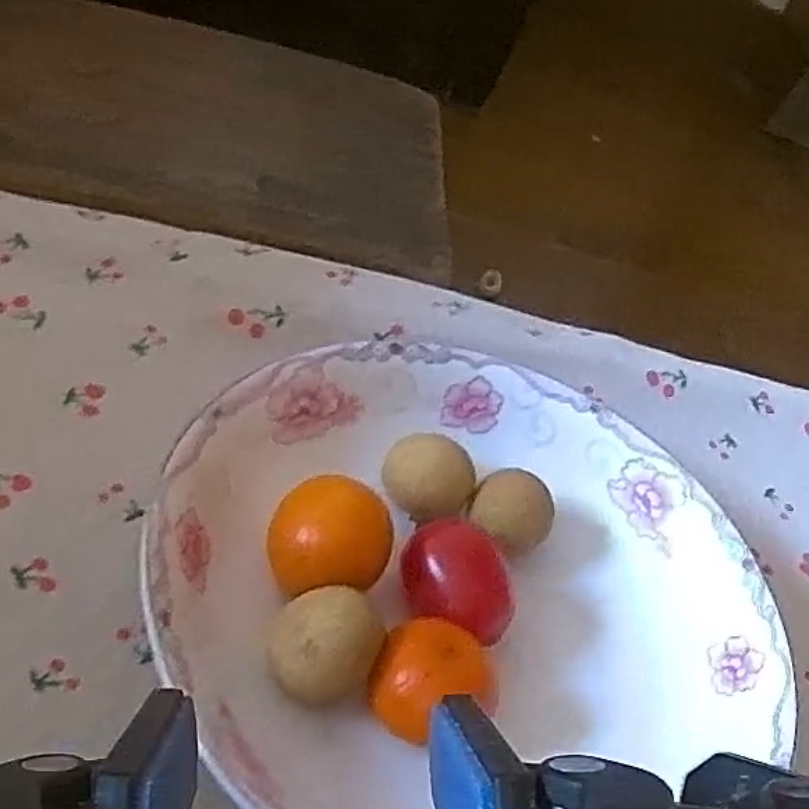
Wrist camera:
Q1. How much jaw opening does the round brown fruit near (326, 639) require?
A1. approximately 29 millimeters

Q2. Farther one, the round brown fruit near (326, 639) or the white flowered plate near (643, 645)?
A2. the white flowered plate

